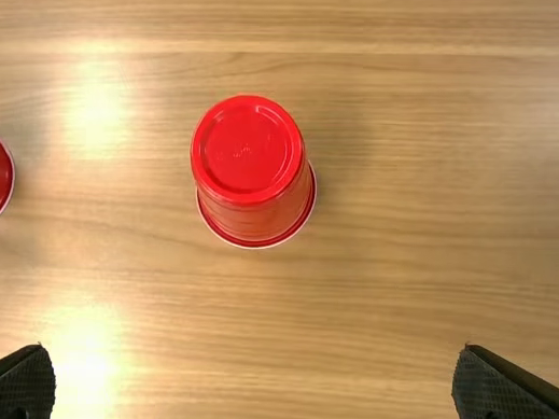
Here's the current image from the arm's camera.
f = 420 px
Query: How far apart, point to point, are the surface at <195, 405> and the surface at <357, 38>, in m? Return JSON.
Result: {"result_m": 0.324}
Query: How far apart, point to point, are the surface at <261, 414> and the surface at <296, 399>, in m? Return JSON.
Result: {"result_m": 0.029}
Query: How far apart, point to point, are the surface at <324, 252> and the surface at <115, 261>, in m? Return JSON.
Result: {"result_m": 0.167}
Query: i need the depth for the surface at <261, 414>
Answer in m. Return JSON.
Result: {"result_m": 0.312}
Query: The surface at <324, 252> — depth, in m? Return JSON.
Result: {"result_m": 0.330}
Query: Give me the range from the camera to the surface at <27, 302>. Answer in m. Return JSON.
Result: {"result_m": 0.323}
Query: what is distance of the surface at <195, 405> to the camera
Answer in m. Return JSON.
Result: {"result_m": 0.312}
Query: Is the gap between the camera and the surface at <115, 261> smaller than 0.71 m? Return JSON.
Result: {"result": true}
